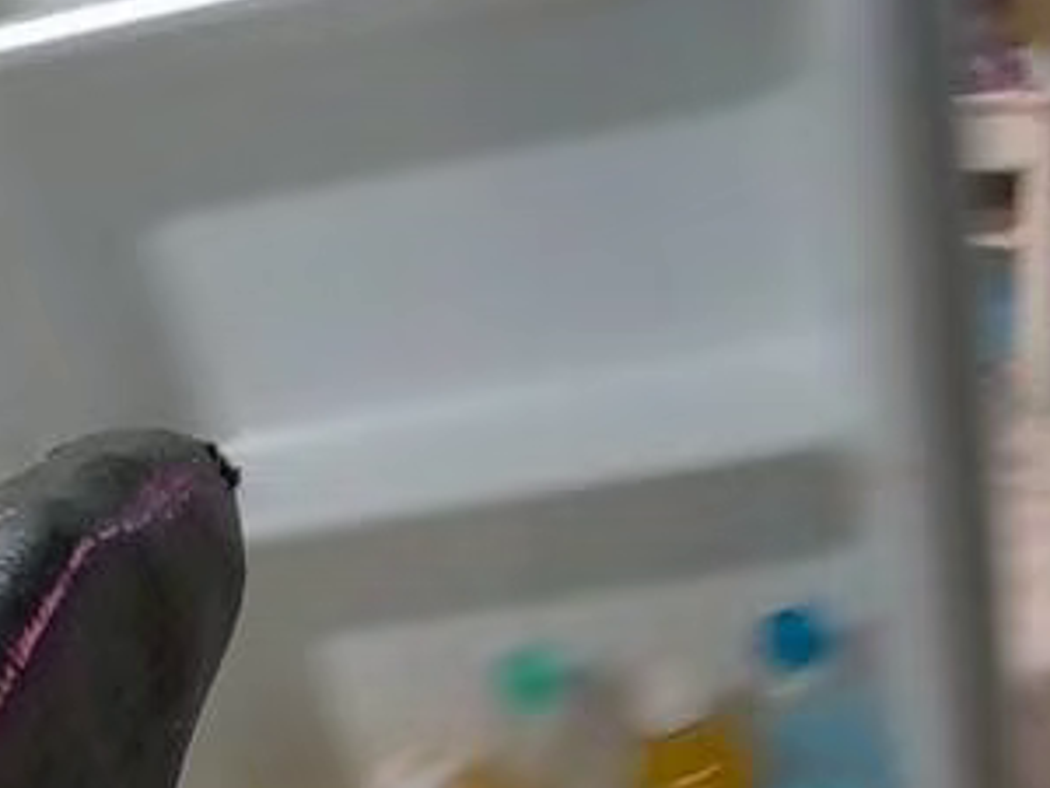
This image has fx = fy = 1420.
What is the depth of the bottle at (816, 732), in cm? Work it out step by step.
Physical size ≈ 5.1 cm
Opposite edges: (766, 736), (881, 728)
Size in pixels = sqrt((881 - 766)^2 + (736 - 728)^2) = 115 px
Distance from the camera = focal length * physical size / size in pixels = 1420 * 5.1 / 115 = 63.0 cm
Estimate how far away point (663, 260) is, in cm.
56.7
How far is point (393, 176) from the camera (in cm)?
55.7
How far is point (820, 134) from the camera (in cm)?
48.0
